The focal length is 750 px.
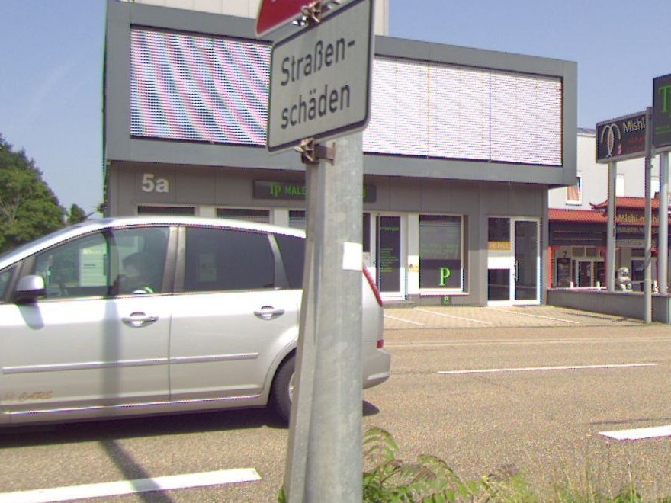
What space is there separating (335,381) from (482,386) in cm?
207

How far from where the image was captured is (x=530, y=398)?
6993mm

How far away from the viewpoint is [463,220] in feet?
75.4

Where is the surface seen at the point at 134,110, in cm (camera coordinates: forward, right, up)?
(1932, -485, 334)

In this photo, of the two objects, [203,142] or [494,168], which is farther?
[494,168]

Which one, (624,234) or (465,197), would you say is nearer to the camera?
(465,197)

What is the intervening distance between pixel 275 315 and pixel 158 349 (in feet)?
2.85

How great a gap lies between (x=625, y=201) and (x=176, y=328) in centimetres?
3573

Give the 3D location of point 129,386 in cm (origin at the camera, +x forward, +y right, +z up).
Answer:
(543, -140, -90)

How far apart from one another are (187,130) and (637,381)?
1415 centimetres

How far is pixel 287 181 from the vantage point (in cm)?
2121

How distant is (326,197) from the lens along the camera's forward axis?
21676 millimetres

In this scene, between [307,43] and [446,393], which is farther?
[446,393]

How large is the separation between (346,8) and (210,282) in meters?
4.54

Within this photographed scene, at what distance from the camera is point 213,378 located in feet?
18.6

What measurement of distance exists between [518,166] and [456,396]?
16244 mm

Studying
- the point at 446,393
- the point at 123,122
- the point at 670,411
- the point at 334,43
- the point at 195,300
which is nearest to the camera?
the point at 334,43

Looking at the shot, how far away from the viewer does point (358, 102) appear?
71.0 inches

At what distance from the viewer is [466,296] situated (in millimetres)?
22979

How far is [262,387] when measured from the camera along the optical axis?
580cm

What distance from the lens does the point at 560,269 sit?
40.4 metres

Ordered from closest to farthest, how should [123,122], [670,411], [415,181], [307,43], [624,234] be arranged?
[415,181] → [307,43] → [670,411] → [123,122] → [624,234]

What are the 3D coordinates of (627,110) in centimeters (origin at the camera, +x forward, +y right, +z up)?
(2072, 836, 389)
